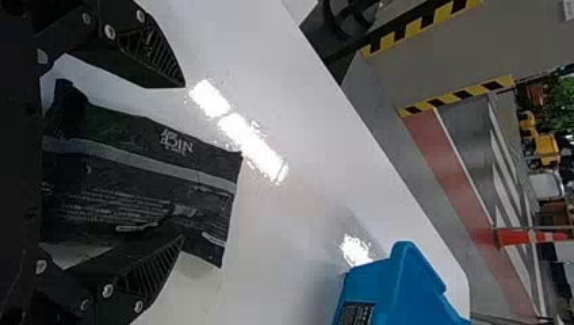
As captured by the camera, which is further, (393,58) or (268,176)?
(393,58)

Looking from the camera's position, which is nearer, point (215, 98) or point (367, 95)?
point (215, 98)

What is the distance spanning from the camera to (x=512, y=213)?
556.6 centimetres

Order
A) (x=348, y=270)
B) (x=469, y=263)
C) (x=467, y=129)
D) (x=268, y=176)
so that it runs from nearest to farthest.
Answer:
(x=268, y=176)
(x=348, y=270)
(x=469, y=263)
(x=467, y=129)

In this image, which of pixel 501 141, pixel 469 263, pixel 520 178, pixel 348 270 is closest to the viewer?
pixel 348 270

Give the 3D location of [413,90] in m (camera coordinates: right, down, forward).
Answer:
(0.985, -0.558, 2.277)

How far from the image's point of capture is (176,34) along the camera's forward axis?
0.785 feet

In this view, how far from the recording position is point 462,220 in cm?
330.3

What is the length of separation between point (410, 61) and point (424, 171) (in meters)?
1.084

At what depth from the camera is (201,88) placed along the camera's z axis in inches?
9.70

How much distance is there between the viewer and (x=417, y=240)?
48.9 centimetres

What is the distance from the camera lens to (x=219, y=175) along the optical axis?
0.693ft

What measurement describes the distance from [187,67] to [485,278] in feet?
14.484

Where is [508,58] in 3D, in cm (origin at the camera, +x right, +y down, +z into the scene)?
(142.9, -66.4, 187.6)

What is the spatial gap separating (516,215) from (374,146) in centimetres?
708.4

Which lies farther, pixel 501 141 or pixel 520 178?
pixel 520 178

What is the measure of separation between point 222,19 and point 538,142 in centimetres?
1021.6

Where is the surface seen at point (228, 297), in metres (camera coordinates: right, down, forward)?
(-0.046, 0.105, 0.225)

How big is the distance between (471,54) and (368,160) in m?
2.012

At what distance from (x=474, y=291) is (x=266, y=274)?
3.869m

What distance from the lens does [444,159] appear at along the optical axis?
3.264m

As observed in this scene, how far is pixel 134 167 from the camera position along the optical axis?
0.174 meters

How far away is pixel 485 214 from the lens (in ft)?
13.360
